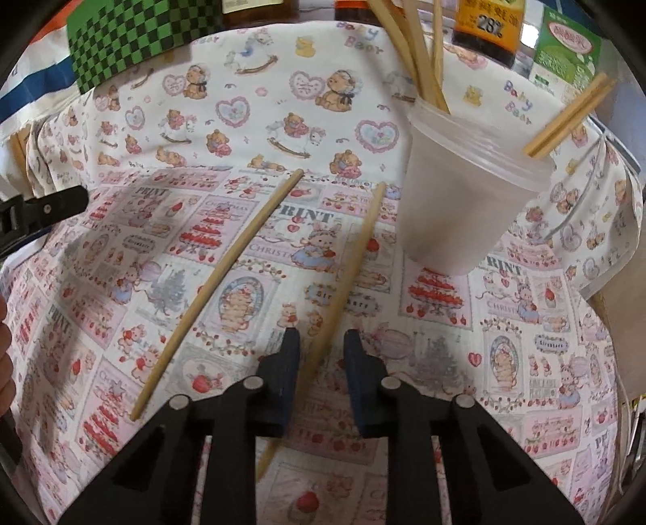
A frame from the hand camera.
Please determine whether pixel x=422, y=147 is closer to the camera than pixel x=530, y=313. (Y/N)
Y

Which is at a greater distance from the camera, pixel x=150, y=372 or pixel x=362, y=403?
pixel x=150, y=372

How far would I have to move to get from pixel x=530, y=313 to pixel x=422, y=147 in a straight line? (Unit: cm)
about 15.4 cm

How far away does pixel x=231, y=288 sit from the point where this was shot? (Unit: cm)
about 14.9 cm

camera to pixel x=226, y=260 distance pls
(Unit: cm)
about 15.8 cm

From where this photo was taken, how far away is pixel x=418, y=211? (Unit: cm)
about 14.6 cm

